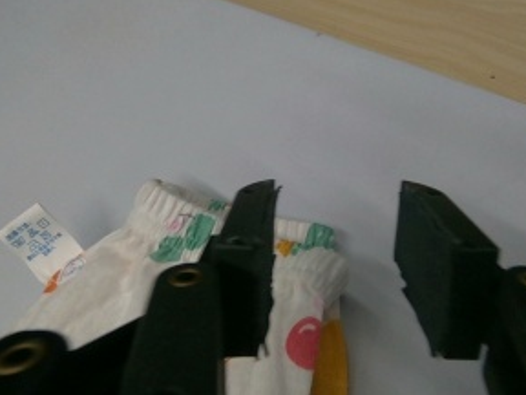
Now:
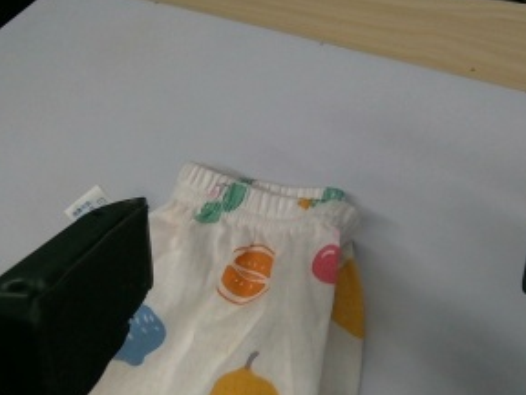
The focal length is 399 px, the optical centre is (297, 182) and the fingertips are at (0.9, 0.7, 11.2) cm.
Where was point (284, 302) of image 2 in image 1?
[249, 388]
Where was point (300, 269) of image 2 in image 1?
[271, 346]
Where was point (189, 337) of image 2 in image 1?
out of view
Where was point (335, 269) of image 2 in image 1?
[314, 349]
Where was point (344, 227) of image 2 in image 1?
[329, 289]
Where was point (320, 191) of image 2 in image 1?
[304, 228]
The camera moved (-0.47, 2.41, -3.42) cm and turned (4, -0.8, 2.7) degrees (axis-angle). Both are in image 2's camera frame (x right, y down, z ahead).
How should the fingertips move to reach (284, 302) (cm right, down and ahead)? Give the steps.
Same point in image 1: (249, 388)
Lens distortion: small
Without the rotation = (249, 388) rotated by (-4, 0.8, -2.7) degrees = (264, 426)
Parallax in y = 426 - 302 = 124 px
Pixels from centre = 426 - 182 = 244 px
Depth = (focal length · move down - pixels from centre · move ahead) / parallax = (399 · 2.41 - 244 · (-3.42)) / 124 = (961.59 - (-834.48)) / 124 = 1796.07 / 124 = 14.5 cm
Right of the camera = (x - centre x) · depth / focal length = (284 - 297) · 14.5 / 399 = -0.5 cm
Down from the camera = (y - centre y) · depth / focal length = (302 - 182) · 14.5 / 399 = 4.4 cm
From the fingertips = (right, down, depth) - fingertips = (-0.5, 4.4, 14.5) - (0.9, 0.7, 11.2) = (-1.4, 3.7, 3.3) cm
Is that point where the fingertips would close? no
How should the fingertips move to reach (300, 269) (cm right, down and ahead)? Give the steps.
Same point in image 1: (271, 346)
Lens distortion: small
Without the rotation = (271, 346) rotated by (-4, 0.8, -2.7) degrees = (285, 380)
Parallax in y = 380 - 269 = 111 px
Pixels from centre = 380 - 182 = 198 px
Depth = (focal length · move down - pixels from centre · move ahead) / parallax = (399 · 2.41 - 198 · (-3.42)) / 111 = (961.59 - (-677.16)) / 111 = 1638.75 / 111 = 14.8 cm
Right of the camera = (x - centre x) · depth / focal length = (300 - 297) · 14.8 / 399 = 0.1 cm
Down from the camera = (y - centre y) · depth / focal length = (269 - 182) · 14.8 / 399 = 3.2 cm
From the fingertips = (right, down, depth) - fingertips = (0.1, 3.2, 14.8) - (0.9, 0.7, 11.2) = (-0.8, 2.5, 3.6) cm
Is that point where the fingertips would close? no
